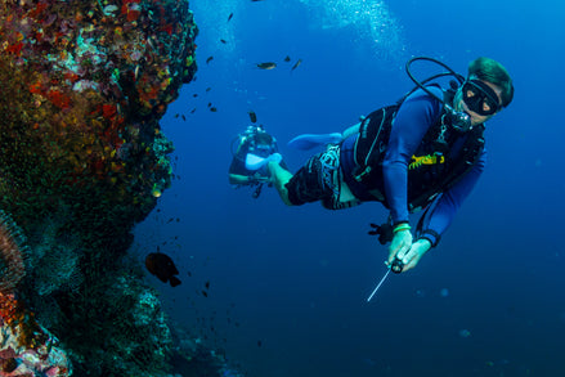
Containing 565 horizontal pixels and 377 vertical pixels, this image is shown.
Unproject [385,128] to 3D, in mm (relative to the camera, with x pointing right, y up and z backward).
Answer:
(1190, 687, -4315)

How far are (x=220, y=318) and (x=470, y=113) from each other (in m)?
25.8

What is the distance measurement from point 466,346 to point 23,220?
30866mm

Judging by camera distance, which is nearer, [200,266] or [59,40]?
[59,40]

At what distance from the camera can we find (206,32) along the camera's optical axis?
223ft

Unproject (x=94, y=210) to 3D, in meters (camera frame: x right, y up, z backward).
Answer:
(-1.93, -0.23, -4.04)

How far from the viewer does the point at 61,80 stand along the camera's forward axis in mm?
3701

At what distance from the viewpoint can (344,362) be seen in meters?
23.9

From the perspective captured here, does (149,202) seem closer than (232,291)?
Yes

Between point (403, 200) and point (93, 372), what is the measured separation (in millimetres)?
3356

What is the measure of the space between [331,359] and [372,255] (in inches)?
760

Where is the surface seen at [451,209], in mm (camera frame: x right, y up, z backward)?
(1950, -241, -4253)

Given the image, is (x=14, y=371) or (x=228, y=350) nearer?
(x=14, y=371)

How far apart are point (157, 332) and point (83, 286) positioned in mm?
1029

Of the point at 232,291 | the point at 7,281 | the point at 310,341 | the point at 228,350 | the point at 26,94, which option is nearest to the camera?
the point at 7,281

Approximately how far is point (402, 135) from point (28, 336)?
338cm

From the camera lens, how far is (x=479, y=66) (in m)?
3.84

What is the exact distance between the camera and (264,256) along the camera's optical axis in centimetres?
4445

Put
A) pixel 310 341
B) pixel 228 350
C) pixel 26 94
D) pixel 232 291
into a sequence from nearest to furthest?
pixel 26 94, pixel 228 350, pixel 310 341, pixel 232 291

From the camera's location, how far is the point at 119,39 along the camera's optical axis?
4.12 metres

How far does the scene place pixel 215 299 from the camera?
102 feet

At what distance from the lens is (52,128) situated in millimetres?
3621

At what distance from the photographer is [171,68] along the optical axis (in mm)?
4582
